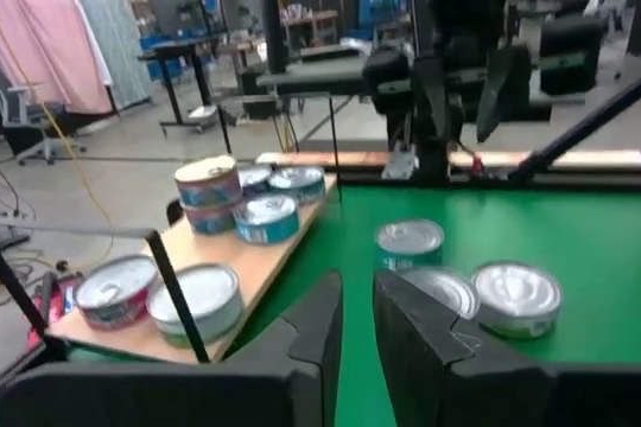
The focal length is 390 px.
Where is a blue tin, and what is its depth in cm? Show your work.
Pixel: (267, 224)
Endpoints: (235, 219), (298, 219)
Span in the image = 298 - 235 = 63 px
Actual span ≈ 7.9 cm
Depth = focal length * actual span / span in the image = 390 * 7.9 / 63 = 48.9 cm
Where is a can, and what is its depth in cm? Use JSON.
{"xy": [518, 290], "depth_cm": 37.7}
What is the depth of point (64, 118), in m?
4.611
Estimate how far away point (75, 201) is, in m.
3.054
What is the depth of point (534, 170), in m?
0.589
